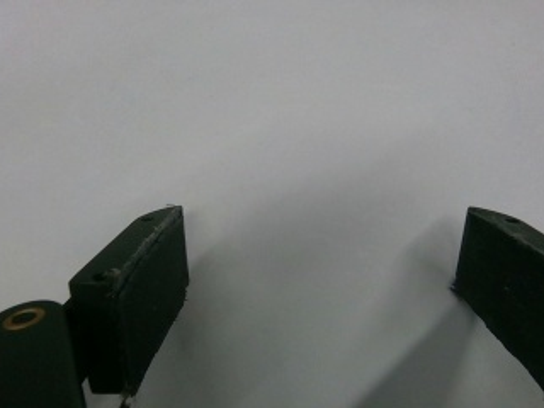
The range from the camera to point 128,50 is 16 cm.
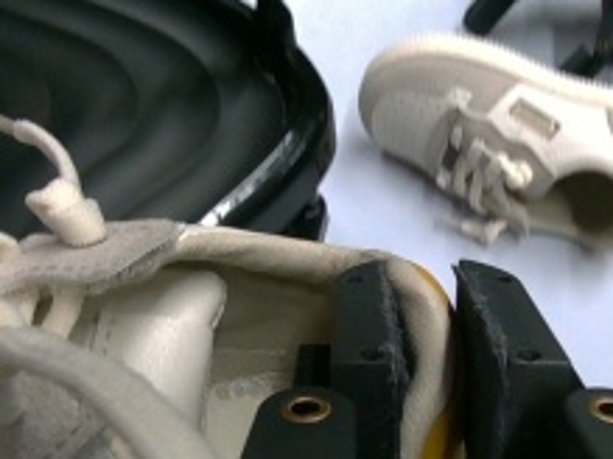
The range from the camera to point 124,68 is 24 cm.
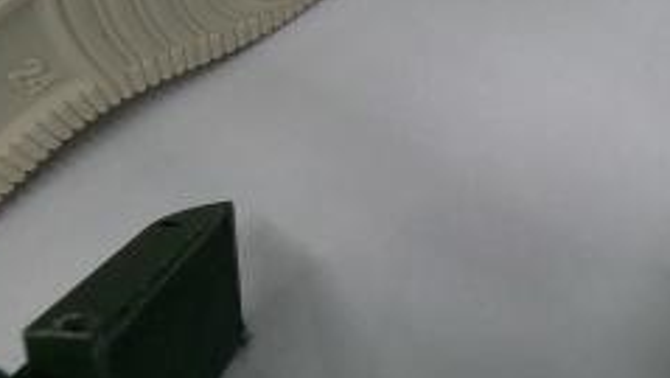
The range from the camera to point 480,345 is 10 cm.
